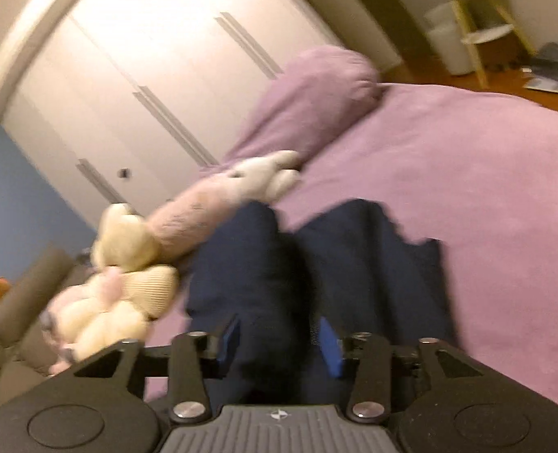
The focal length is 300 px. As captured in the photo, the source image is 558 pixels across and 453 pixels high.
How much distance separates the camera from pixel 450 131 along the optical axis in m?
0.440

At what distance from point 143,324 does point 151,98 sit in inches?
72.57

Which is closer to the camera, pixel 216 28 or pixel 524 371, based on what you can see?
pixel 524 371

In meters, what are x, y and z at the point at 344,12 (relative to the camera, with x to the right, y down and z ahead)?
(0.793, -2.635, 2.992)

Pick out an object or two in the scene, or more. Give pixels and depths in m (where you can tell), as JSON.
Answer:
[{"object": "plush toy", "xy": [210, 206], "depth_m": 0.773}, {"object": "cream stuffed bunny", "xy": [124, 284], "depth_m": 0.832}, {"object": "garment", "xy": [275, 267]}, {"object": "purple pillow", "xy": [311, 101], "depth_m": 0.786}]

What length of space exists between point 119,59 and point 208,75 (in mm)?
727

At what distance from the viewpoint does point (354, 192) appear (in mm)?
522

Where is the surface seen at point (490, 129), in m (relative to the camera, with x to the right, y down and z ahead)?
(0.322, -0.156, 0.367)

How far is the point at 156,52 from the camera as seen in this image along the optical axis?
5.986ft

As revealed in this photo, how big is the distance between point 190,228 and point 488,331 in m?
0.731

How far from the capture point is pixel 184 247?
0.825m

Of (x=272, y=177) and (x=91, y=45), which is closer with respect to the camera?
(x=272, y=177)

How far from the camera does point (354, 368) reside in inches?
3.25

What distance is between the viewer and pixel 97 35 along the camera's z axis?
169.0 centimetres

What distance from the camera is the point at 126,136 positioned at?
2.095 meters

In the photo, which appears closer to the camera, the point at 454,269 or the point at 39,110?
the point at 454,269

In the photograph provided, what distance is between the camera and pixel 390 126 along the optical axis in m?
0.627

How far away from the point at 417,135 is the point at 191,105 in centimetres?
190.1
